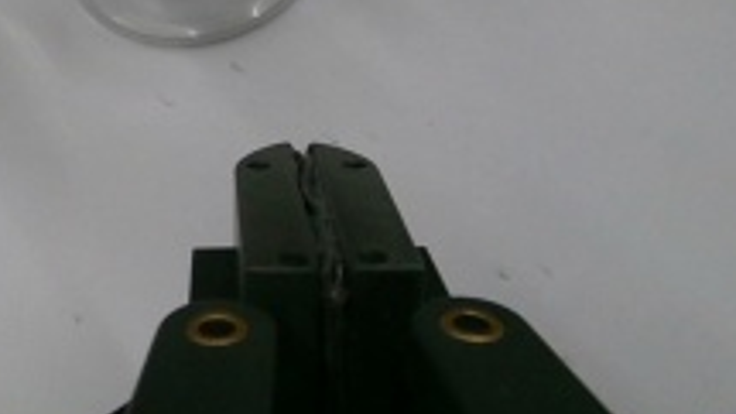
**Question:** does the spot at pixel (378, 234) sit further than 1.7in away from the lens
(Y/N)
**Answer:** Y

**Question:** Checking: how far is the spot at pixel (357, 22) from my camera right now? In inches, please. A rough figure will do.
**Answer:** 9in

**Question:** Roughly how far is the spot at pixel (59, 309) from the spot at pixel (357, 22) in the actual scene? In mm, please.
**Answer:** 115mm

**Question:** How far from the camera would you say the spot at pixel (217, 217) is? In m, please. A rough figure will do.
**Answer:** 0.18m

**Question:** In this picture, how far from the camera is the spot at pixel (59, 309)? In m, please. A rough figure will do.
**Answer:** 0.17m

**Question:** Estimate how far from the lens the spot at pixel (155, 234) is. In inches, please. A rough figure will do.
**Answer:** 7in

